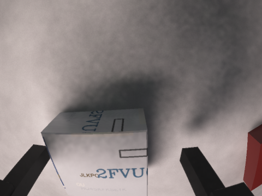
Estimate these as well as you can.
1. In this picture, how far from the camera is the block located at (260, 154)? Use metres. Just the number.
0.117
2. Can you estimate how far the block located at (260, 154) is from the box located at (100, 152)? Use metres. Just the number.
0.163
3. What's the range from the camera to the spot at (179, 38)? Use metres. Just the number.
0.107
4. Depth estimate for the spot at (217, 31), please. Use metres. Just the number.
0.104
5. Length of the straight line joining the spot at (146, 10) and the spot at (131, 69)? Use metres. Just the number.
0.046
